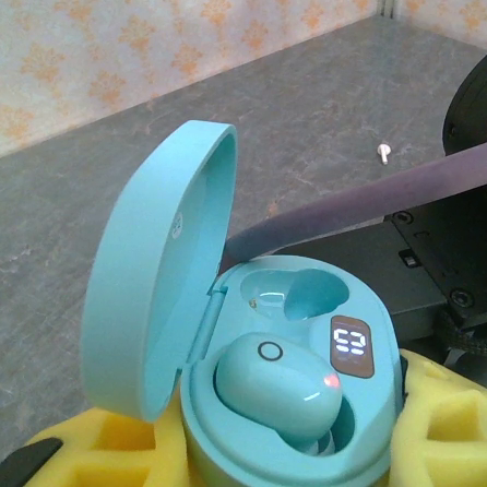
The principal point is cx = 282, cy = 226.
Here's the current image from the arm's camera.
Operator: What are the coordinates, in cm, of the pale teal earbud in a camera-centered frame with axes x right, y down, z forward?
Robot: (-0.2, 2.4, 6.5)
Operator: What is the camera-relative position of the lid, in cm, with the axes x right, y down, z forward?
Robot: (-1.6, 0.3, 5.5)
Operator: Compute the position of the display relative to the camera in cm. Axis convention: x right, y down, z forward.
Robot: (1.3, 2.4, 8.1)
